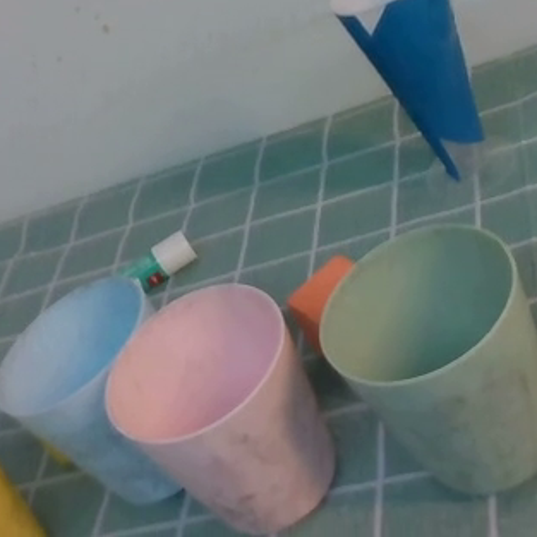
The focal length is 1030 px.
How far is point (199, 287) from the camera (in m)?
0.574
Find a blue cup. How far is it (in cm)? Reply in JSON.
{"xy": [392, 6], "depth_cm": 46.8}
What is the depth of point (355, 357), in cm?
39.6
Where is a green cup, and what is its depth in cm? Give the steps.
Location: (431, 335)
Edges: (396, 239), (480, 493)
Apparent size = √((480 - 396)² + (493 - 239)²) = 268 px
Actual size ≈ 9.9 cm
Distance from the camera = focal length · actual size / apparent size = 1030 · 9.9 / 268 = 38.0 cm
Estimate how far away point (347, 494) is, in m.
0.423
